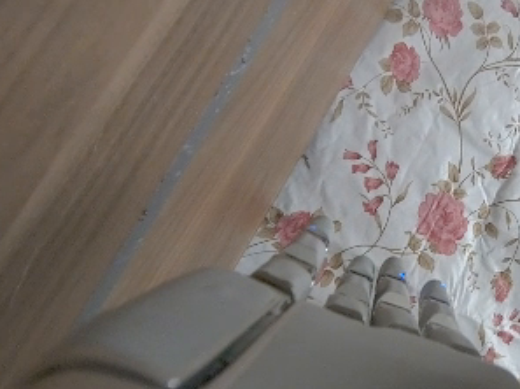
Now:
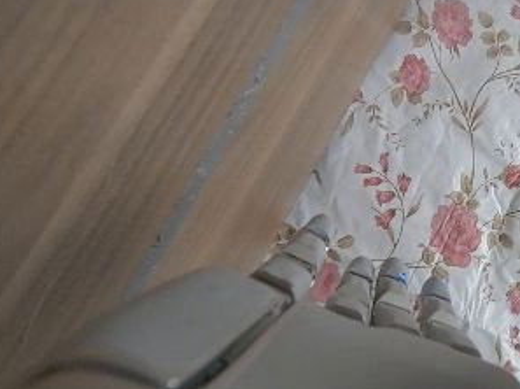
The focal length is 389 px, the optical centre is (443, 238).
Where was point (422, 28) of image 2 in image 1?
[413, 17]
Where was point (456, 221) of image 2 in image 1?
[442, 210]
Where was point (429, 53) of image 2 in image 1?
[419, 42]
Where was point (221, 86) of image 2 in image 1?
[207, 65]
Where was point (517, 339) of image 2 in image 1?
[500, 326]
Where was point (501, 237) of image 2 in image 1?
[487, 226]
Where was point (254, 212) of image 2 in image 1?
[241, 193]
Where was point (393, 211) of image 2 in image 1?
[380, 197]
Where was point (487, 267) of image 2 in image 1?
[472, 255]
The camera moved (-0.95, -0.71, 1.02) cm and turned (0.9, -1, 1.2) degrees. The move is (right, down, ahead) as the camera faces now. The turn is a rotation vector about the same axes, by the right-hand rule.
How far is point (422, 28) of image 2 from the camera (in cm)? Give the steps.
Match in image 1: (413, 17)
Lens distortion: small, but non-square pixels can throw off triangulation
Estimated depth ≈ 53.6 cm
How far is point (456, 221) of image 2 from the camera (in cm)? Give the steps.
Match in image 1: (442, 210)
Lens distortion: small
Corrected for the turn = (442, 210) rotated by (-0.9, 1, -1.2) degrees = (448, 216)
Shift in x = 448 - 456 = -8 px, too small to triangulate
Estimated depth ≈ 55.5 cm
